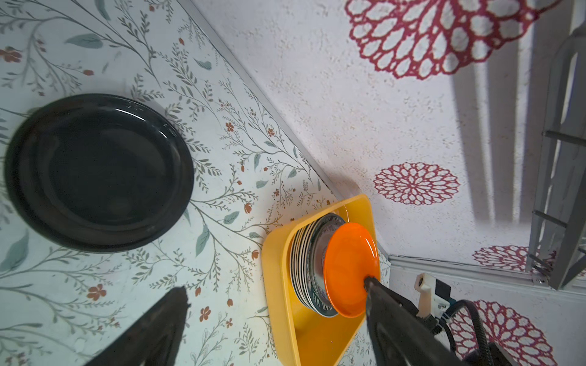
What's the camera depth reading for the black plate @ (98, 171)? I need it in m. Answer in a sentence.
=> In this image, the depth of the black plate @ (98, 171) is roughly 0.208 meters.
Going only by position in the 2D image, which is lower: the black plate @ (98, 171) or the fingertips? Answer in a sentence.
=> In the 2D image, the fingertips appear lower than the black plate @ (98, 171).
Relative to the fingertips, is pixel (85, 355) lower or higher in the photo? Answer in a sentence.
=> Pixel (85, 355) is lower in the photo.
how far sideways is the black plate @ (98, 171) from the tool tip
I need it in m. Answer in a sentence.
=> The off-center distance of the black plate @ (98, 171) from the gripper centerline is 0.177 meters to the left.
